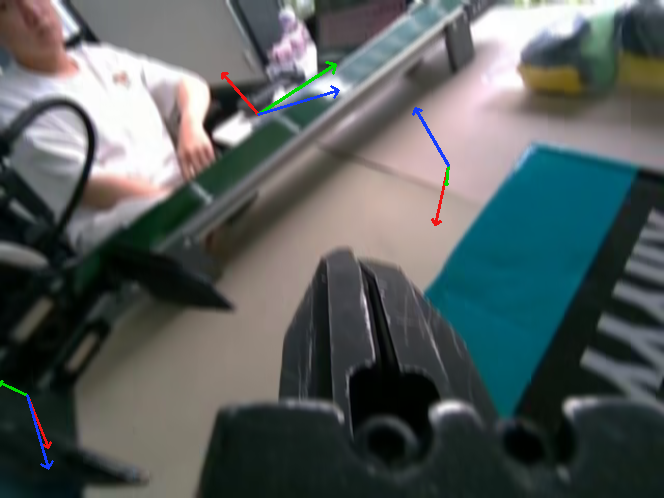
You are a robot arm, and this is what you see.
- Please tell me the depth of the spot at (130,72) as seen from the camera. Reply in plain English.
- The depth is 0.988 meters.
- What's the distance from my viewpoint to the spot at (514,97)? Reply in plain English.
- It's 0.452 meters away.
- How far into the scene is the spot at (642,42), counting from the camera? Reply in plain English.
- Roughly 0.348 meters from the viewpoint.
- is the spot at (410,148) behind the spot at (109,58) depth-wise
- No.
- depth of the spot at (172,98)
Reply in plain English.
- The camera is 1.007 meters from the spot at (172,98).
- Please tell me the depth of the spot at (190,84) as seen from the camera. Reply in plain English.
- I'd say 1.000 meters.
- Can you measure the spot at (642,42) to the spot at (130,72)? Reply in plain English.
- They're about 1.016 meters apart.
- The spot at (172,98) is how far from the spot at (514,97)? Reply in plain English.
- It's about 0.834 meters.
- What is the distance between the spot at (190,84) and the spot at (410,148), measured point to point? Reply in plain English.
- About 0.746 meters apart.
